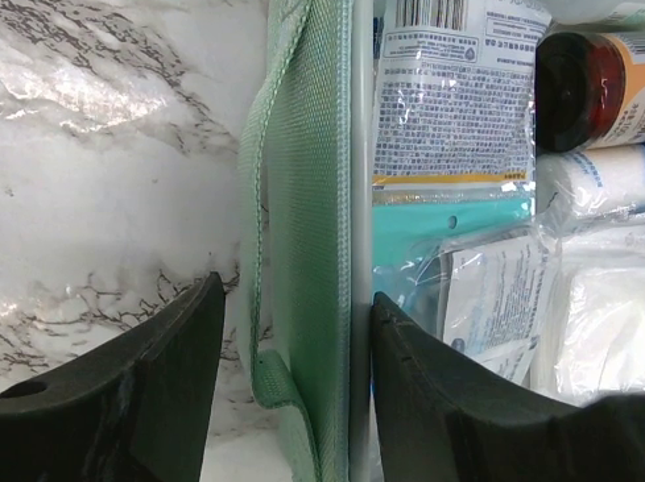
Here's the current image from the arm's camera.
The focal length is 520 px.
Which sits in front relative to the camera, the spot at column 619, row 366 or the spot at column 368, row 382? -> spot at column 368, row 382
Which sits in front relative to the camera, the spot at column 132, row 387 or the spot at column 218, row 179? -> spot at column 132, row 387
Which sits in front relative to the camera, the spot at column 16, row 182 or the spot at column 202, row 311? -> spot at column 202, row 311
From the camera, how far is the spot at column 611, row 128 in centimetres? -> 18.8
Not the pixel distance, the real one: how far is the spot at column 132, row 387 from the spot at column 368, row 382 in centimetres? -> 6.7
